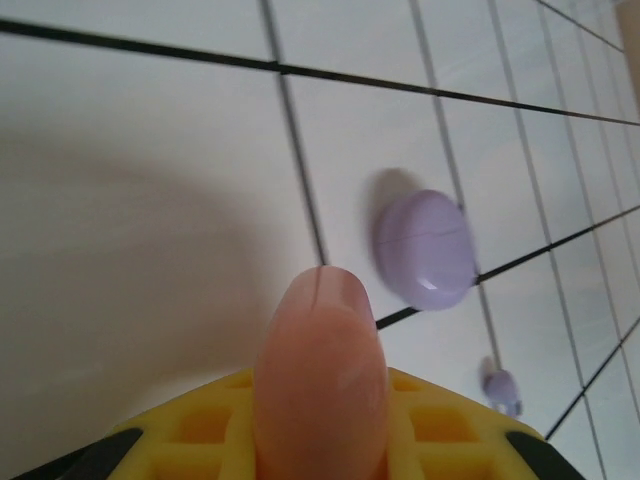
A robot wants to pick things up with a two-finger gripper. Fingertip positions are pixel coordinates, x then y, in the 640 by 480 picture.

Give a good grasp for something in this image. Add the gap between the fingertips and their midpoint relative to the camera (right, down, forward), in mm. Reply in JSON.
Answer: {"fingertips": [[399, 169], [430, 338]], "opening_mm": 72, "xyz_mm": [41, 4, 166]}

